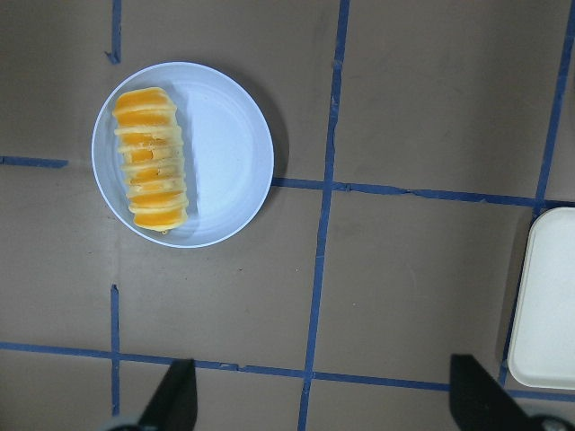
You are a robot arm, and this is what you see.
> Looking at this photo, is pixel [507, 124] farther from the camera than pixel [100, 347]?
no
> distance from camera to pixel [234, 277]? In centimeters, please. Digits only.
50.8
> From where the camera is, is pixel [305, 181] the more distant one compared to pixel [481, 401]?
yes
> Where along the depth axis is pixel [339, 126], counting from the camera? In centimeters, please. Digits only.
46.5
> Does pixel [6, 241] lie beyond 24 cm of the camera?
yes
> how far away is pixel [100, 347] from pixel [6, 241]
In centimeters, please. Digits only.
17.3
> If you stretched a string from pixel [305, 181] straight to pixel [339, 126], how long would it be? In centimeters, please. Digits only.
7.2
